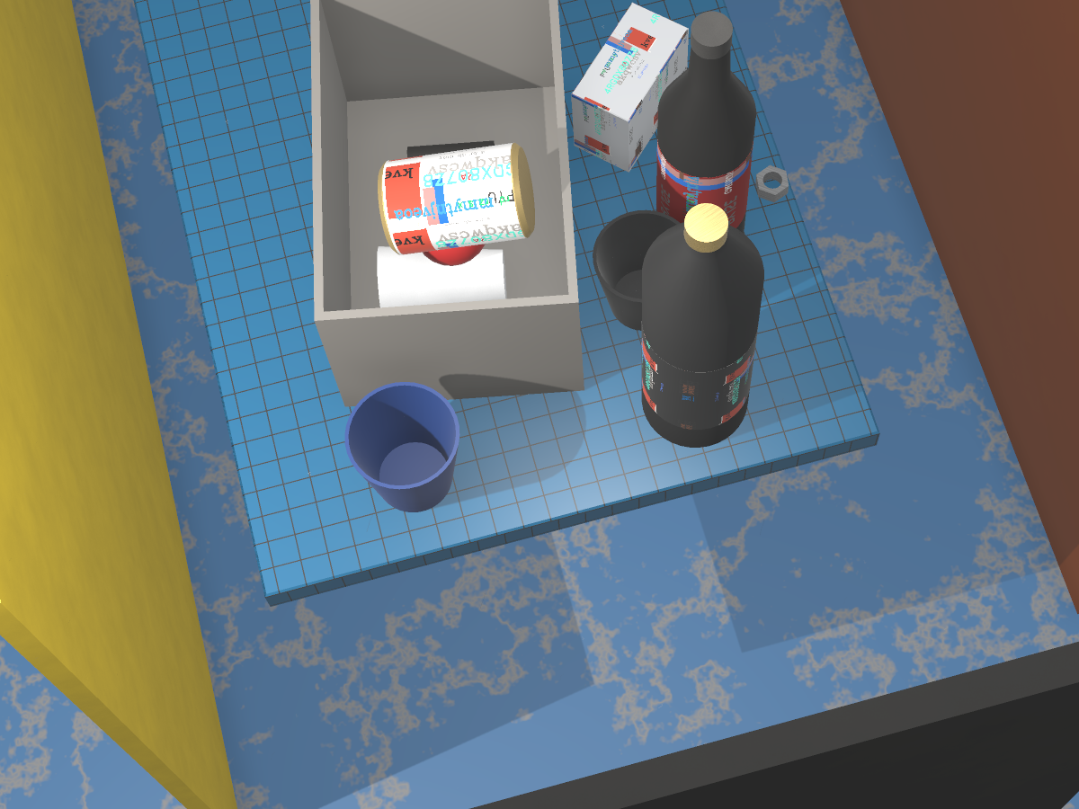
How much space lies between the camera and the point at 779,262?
5.548ft

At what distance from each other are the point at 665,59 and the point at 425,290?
28.3cm

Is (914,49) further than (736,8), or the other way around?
(736,8)

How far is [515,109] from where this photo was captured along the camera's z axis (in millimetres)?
1757

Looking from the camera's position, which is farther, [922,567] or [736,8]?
[736,8]

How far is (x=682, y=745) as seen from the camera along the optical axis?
2334 millimetres

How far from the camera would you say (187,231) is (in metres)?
1.73

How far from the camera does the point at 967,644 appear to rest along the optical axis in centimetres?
236.4

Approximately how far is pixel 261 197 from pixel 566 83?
11.37 inches

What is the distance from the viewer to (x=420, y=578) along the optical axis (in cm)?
242.8

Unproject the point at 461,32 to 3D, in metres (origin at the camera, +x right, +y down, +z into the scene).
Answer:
(-0.066, -0.314, 1.678)

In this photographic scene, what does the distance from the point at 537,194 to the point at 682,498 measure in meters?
0.81

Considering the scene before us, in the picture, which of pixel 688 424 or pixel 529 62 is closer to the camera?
pixel 688 424

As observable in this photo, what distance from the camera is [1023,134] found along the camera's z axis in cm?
211.6

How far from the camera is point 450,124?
1.75 m

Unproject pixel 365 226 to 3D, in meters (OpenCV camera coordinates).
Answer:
(-0.150, -0.153, 1.719)

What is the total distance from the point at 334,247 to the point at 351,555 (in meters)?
0.25

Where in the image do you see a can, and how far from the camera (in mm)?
(456, 199), 1509 mm
